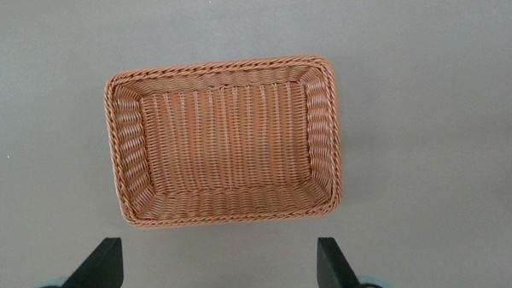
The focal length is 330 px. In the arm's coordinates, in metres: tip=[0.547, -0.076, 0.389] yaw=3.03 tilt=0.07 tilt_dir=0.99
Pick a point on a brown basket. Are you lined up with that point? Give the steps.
Brown basket: at (218, 142)
Spot straight below the gripper: (242, 123)
Gap right in the image ≈ -0.040 m
Gap up in the image ≈ -0.031 m
Image right, in the arm's axes = (cos(yaw), sin(yaw)) = (cos(3.03), sin(3.03)) = (-0.994, 0.111)
Image up, in the arm's axes = (-sin(yaw), cos(yaw)) = (-0.111, -0.994)
Move = gap right × image right + gap up × image up = -0.040 × (-0.994, 0.111) + (-0.031) × (-0.111, -0.994) = (0.043, 0.026) m
New position = tip + move = (0.547, -0.076) + (0.043, 0.026) = (0.590, -0.050) m
Length of the move = √(0.043² + 0.026²) = 0.050 m
Lined up (within 0.02 m)? 0.050 ≥ 0.02, so no
